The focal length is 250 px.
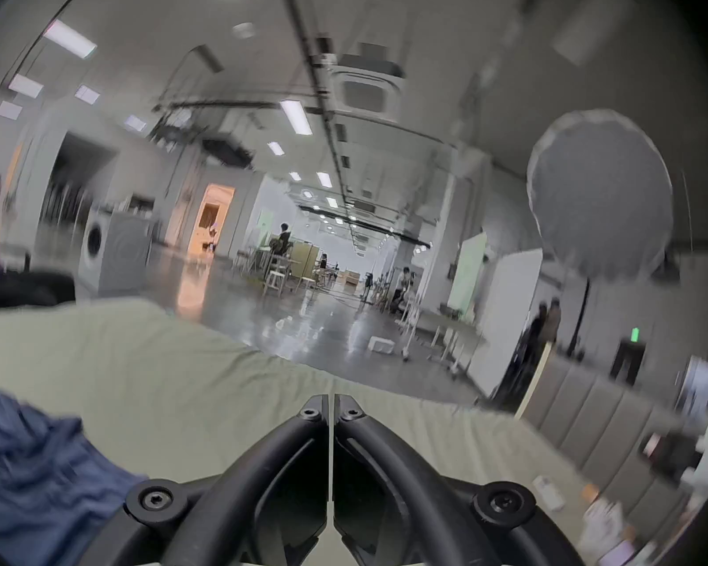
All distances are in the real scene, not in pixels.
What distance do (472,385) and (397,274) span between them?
4.792 meters

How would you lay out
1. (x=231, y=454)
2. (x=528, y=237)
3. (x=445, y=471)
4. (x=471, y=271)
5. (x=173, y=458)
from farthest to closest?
(x=528, y=237)
(x=471, y=271)
(x=445, y=471)
(x=231, y=454)
(x=173, y=458)

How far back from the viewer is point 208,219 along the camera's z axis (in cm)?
656.2

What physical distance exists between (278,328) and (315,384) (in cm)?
229.7

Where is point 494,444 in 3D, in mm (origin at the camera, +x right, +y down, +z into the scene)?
(514, 566, 690)

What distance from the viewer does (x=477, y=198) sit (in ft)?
19.447

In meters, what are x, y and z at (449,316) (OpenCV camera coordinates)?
(1.419, 0.488, 3.549)

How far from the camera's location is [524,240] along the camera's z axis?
6356 millimetres

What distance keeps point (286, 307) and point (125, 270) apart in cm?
273.6

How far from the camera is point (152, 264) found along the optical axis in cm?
362.3

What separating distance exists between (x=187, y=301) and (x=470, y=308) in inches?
160.02

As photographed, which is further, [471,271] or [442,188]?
[442,188]

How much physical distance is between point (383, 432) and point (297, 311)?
4.252 metres

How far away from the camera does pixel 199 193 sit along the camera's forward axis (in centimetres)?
643.1

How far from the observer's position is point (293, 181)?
7616 millimetres

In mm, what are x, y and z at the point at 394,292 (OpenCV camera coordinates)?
(1193, 283, 7357)

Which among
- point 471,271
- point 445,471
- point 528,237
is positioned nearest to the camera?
point 445,471

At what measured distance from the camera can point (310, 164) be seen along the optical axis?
7.232m

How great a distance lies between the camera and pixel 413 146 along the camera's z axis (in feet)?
19.803

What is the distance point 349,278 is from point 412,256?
6.658 ft

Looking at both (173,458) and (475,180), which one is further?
(475,180)

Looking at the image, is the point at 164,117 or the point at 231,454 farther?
the point at 164,117

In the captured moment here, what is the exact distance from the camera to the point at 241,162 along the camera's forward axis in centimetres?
629.9
